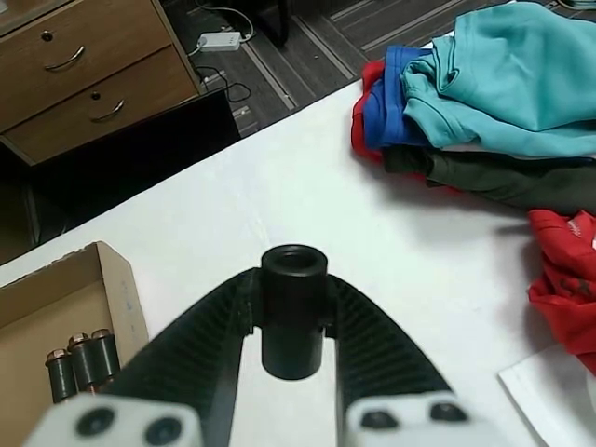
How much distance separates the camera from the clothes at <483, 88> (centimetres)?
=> Approximately 34 cm.
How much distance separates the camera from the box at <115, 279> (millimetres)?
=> 368 mm from the camera.
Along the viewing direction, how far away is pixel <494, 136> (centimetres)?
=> 31 cm or so.
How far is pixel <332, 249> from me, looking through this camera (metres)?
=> Looks like 0.38 m.
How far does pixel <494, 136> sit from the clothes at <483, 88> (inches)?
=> 2 in or so.
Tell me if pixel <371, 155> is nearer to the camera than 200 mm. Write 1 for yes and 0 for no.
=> 0
